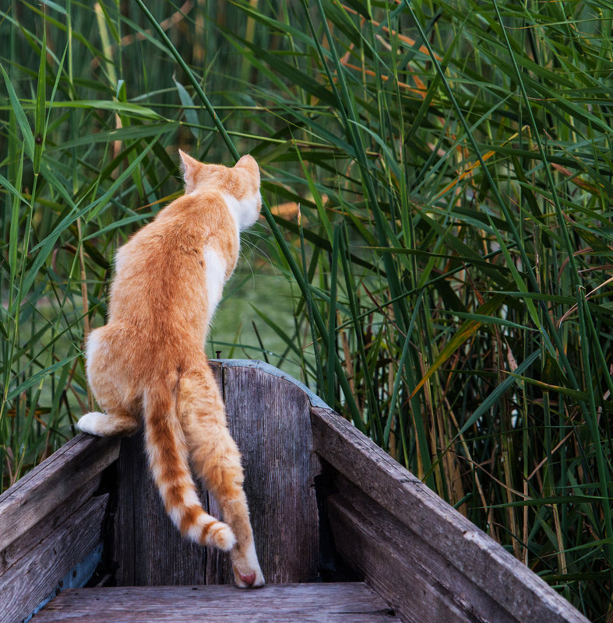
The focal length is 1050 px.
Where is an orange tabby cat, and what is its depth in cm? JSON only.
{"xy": [175, 356], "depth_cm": 125.7}
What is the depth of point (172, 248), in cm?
132.6
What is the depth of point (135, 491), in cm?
133.2
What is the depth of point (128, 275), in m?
1.322
